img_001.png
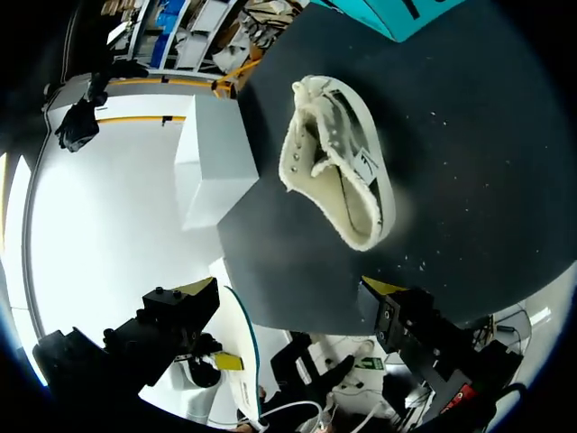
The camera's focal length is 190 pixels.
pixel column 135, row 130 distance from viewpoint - 51 inches
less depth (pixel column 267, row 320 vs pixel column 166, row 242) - pixel column 267, row 320
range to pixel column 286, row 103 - 14 inches
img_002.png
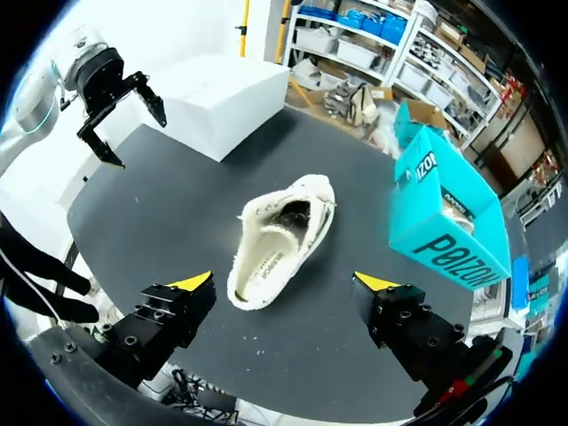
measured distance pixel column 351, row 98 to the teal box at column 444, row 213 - 60 inches
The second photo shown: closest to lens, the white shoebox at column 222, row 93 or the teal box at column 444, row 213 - the teal box
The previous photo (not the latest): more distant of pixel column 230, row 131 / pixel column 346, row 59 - pixel column 230, row 131
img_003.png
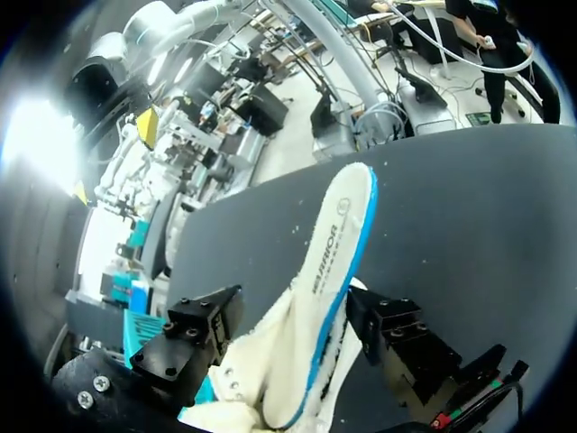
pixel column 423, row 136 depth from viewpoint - 7 inches
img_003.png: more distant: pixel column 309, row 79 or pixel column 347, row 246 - pixel column 309, row 79
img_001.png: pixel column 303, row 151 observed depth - 9 inches
